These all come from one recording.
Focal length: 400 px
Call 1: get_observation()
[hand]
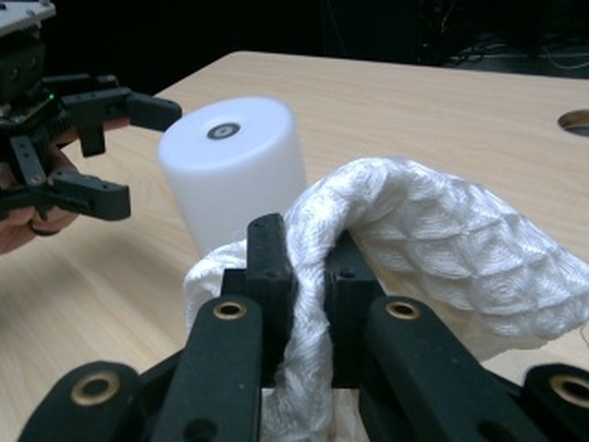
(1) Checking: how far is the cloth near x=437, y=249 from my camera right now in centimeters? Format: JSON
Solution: {"value_cm": 10.8}
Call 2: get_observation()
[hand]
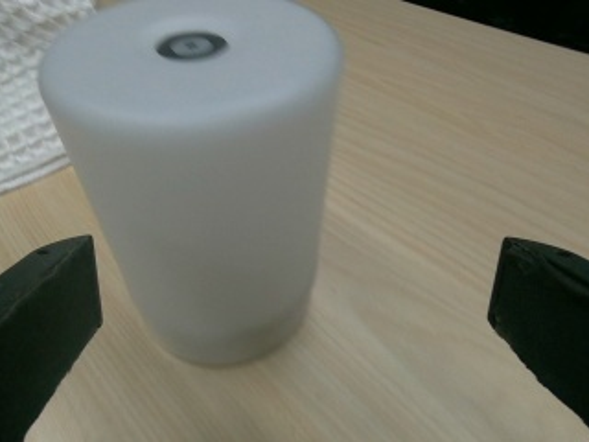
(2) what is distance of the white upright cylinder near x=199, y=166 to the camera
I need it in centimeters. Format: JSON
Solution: {"value_cm": 9.6}
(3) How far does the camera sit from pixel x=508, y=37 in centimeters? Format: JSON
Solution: {"value_cm": 40.8}
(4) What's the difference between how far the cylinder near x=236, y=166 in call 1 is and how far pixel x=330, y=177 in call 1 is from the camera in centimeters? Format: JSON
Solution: {"value_cm": 10.3}
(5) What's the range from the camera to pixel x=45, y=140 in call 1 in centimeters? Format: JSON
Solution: {"value_cm": 23.4}
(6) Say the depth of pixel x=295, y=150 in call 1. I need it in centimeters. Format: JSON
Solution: {"value_cm": 22.6}
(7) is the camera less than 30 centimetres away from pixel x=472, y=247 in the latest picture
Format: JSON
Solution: {"value": true}
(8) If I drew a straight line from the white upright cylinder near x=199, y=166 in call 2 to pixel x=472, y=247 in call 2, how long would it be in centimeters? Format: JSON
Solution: {"value_cm": 17.2}
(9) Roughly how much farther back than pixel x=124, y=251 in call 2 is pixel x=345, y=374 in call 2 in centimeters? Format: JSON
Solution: {"value_cm": 4.3}
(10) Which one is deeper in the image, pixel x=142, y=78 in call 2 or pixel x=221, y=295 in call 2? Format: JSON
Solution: {"value": "pixel x=221, y=295 in call 2"}
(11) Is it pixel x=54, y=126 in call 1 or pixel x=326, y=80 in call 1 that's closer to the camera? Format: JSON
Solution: {"value": "pixel x=54, y=126 in call 1"}
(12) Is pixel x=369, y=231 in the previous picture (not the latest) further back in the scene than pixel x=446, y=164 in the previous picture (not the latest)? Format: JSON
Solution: {"value": false}
